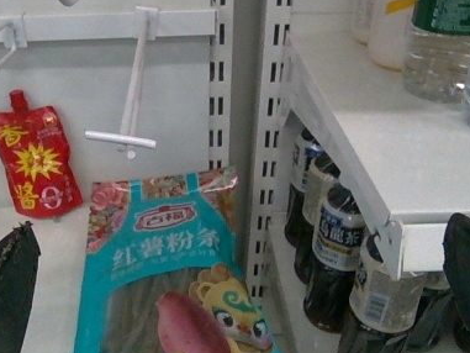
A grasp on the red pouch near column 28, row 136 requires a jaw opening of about 8.5 cm.
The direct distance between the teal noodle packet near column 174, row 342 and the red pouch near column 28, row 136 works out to 32.1 cm.
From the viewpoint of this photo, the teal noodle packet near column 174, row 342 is 44.4 cm away.
